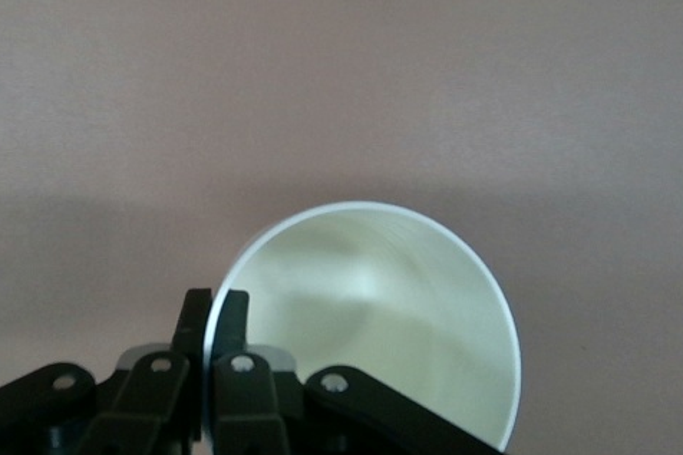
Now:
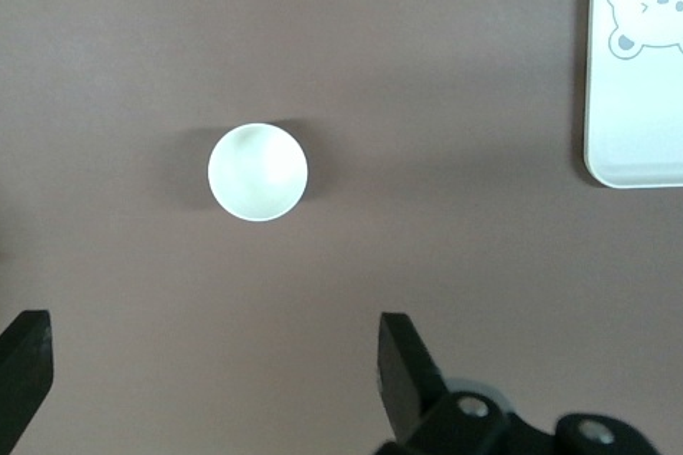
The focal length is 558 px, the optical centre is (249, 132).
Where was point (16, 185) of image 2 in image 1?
out of view
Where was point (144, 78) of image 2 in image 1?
[96, 66]
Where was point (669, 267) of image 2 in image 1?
out of view
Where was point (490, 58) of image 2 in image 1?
[620, 125]
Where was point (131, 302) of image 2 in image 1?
out of view
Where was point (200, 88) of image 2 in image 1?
[184, 98]
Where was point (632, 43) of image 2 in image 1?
out of view
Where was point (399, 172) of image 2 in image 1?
hidden
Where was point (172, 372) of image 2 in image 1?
out of view
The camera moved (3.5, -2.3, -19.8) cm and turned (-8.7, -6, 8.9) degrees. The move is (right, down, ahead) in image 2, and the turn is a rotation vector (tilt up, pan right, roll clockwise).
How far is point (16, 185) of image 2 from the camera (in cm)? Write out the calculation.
Same point in image 1: out of view, so can't triangulate
Depth by eye ≈ 52.1 cm
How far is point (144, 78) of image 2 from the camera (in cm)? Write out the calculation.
Same point in image 1: (96, 66)
Lens distortion: small
Corrected for the turn = (96, 66) rotated by (8.7, 6, -8.9) degrees = (139, 1)
Disparity in y = 1 - 78 = -77 px
Pixels from centre = 1 - 132 = -131 px
Depth = (focal length × move down - pixels from centre × move ahead) / disparity = (558 × (-2.3) - (-131) × (-19.8)) / (-77) = (-1283.4 - 2593.8) / (-77) = -3877.2 / (-77) = 50.4 cm
